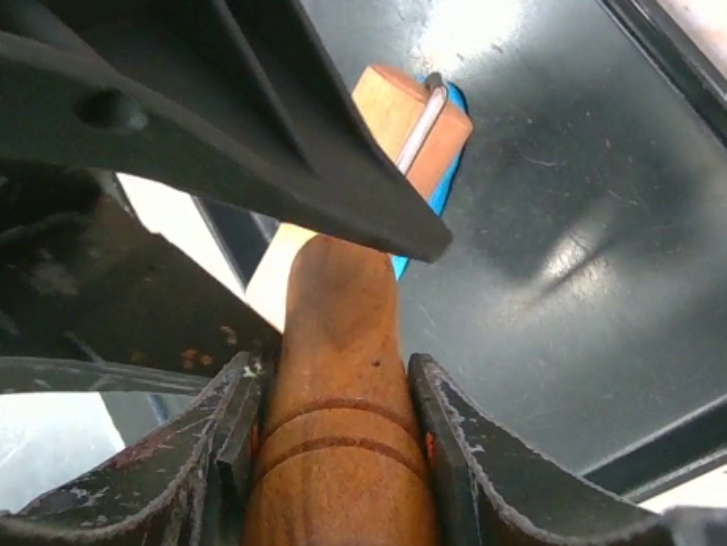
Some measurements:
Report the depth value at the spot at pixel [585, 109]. 28.1 centimetres
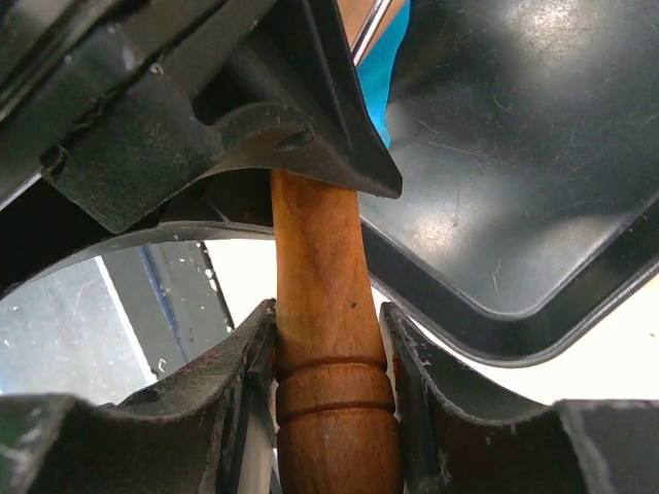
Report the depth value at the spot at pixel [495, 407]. 6.7 centimetres
